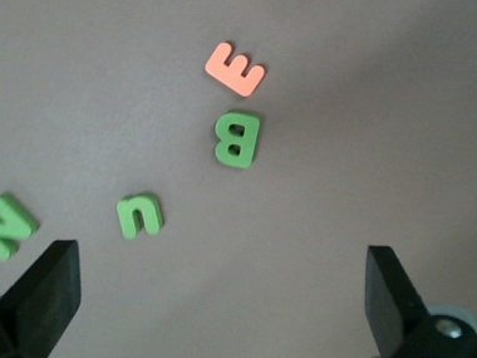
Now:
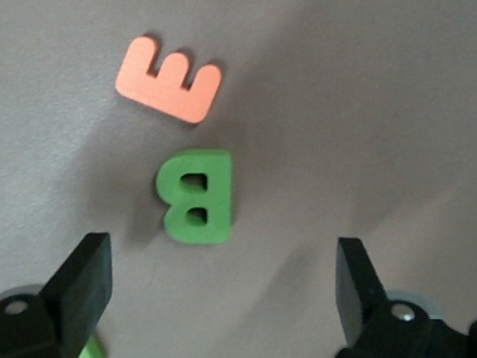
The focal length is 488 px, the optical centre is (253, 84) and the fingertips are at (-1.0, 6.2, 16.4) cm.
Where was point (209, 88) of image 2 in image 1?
[255, 78]
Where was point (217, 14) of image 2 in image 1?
[270, 37]
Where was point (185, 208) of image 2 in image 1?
[228, 143]
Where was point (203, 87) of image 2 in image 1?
[253, 77]
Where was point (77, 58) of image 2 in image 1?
[186, 48]
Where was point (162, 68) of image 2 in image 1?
[232, 62]
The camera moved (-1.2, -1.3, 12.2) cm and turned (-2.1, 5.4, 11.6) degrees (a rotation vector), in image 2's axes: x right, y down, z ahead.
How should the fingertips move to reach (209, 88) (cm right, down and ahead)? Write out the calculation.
Same point in image 1: (255, 78)
Lens distortion: small, but the parallax is too slight for a reliable depth
Estimated depth ~ 16.0 cm
Right of the camera = (x - centre x) * depth / focal length = (209 - 253) * 16.0 / 488 = -1.4 cm
Down from the camera = (y - centre y) * depth / focal length = (88 - 84) * 16.0 / 488 = 0.1 cm
From the fingertips = (right, down, depth) - fingertips = (-1.4, 0.1, 16.0) - (-1.0, 6.2, 16.4) = (-0.4, -6.1, -0.4) cm
Between the fingers? no
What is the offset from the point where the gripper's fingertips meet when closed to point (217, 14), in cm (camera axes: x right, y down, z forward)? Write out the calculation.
Same point in image 1: (270, 37)
Lens distortion: small
Corrected for the turn = (270, 37) rotated by (2.1, -5.4, -11.6) degrees = (213, 21)
Shift in y = 21 - 14 = 7 px, too small to triangulate
Estimated depth ~ 16.5 cm
Right of the camera = (x - centre x) * depth / focal length = (217 - 253) * 16.5 / 488 = -1.2 cm
Down from the camera = (y - centre y) * depth / focal length = (14 - 84) * 16.5 / 488 = -2.4 cm
From the fingertips = (right, down, depth) - fingertips = (-1.2, -2.4, 16.5) - (-1.0, 6.2, 16.4) = (-0.2, -8.6, 0.1) cm
Between the fingers? no
